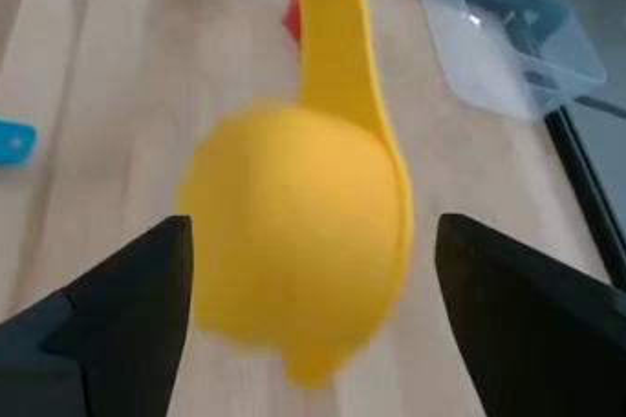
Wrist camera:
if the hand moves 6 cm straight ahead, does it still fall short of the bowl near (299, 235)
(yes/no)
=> No
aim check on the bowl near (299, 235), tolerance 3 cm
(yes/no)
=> Yes
